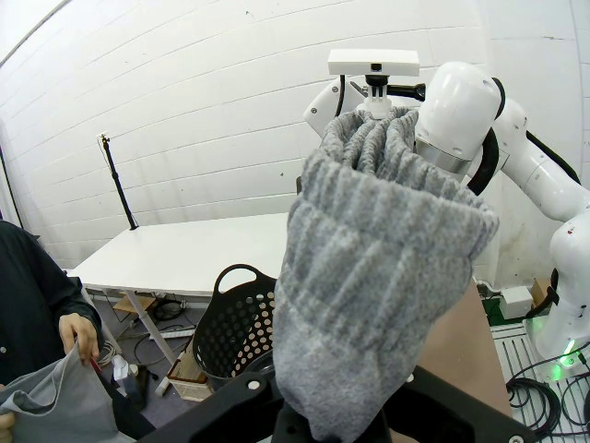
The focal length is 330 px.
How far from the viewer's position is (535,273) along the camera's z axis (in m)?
1.59

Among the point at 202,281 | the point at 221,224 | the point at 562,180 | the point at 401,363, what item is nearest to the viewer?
the point at 401,363

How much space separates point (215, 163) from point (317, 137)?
0.59 metres

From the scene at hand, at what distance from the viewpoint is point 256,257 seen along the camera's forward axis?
115.7 cm

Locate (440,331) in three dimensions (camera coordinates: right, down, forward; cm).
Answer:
(32.6, 23.5, 67.1)

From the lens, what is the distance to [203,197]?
1908 millimetres

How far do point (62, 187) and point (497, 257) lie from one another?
118.79 inches

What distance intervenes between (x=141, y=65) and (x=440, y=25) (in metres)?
1.62

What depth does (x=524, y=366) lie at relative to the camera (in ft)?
2.15

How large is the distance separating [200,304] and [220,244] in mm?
1076

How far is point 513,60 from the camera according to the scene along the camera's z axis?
1236mm

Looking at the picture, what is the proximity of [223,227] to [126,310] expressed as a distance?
5.100ft

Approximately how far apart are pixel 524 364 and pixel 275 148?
1465 millimetres

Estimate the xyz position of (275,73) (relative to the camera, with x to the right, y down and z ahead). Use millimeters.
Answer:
(-95, -763, 1549)

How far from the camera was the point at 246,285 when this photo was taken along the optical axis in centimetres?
63.7

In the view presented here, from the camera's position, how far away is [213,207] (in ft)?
6.30

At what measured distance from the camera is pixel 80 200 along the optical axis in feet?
7.05

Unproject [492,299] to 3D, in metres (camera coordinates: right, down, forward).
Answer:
(1.065, 0.393, 1.544)

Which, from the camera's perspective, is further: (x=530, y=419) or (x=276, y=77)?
(x=276, y=77)

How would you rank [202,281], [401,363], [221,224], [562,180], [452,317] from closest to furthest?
1. [401,363]
2. [562,180]
3. [452,317]
4. [202,281]
5. [221,224]

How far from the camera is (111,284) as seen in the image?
1.19 meters

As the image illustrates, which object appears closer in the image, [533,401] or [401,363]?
[401,363]
